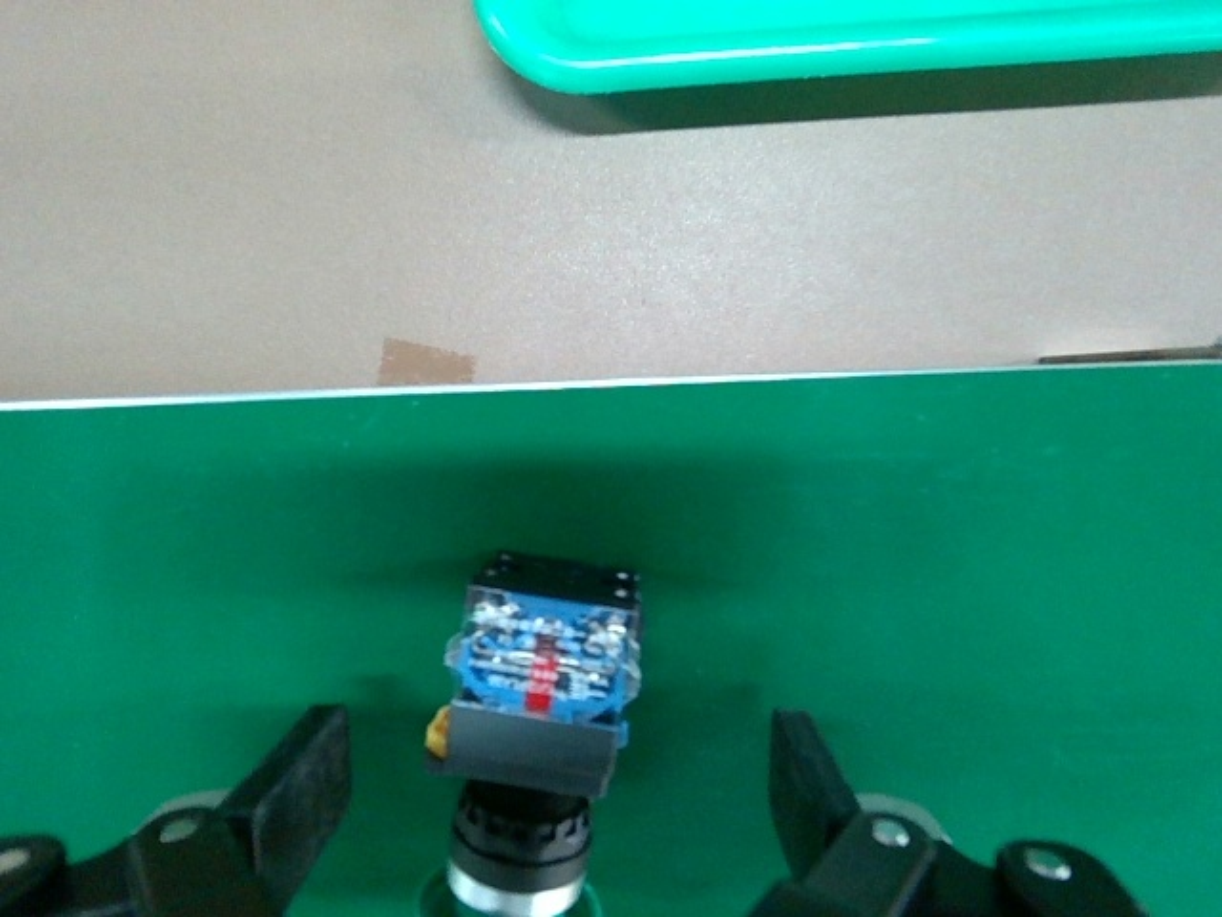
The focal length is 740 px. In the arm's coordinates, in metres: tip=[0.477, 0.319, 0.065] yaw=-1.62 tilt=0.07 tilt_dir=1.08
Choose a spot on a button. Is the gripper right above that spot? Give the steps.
Button: at (541, 690)
Spot straight below the gripper: (567, 730)
Offset right in the image ≈ -0.001 m
Offset up in the image ≈ 0.021 m
Image right, in the arm's axes = (cos(yaw), sin(yaw)) = (cos(-1.62), sin(-1.62)) = (-0.049, -0.999)
Image up, in the arm's axes = (-sin(yaw), cos(yaw)) = (0.999, -0.049)
Move = offset right × image right + offset up × image up = -0.001 × (-0.049, -0.999) + 0.021 × (0.999, -0.049) = (0.021, 0.000) m
Goal = tip + move = (0.477, 0.319) + (0.021, 0.000) = (0.498, 0.319) m
Length of the move = √(0.021² + 0.000²) = 0.021 m
Lined up (within 0.02 m)? 0.021 ≥ 0.02, so no
